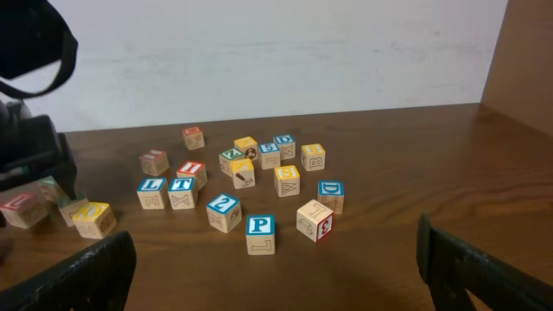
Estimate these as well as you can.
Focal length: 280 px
Distance of the picture cube at (223, 207) from the gripper fingertips?
Options: 4.6 in | 2.2 in | 9.4 in
-> 9.4 in
How far must you still advance to be level with the yellow-faced cube at (95, 220)?
Options: 7.1 in | 3.8 in
-> 7.1 in
On which side, left or right, of the fingers is the yellow-faced cube at (95, 220)?
Options: right | left
-> left
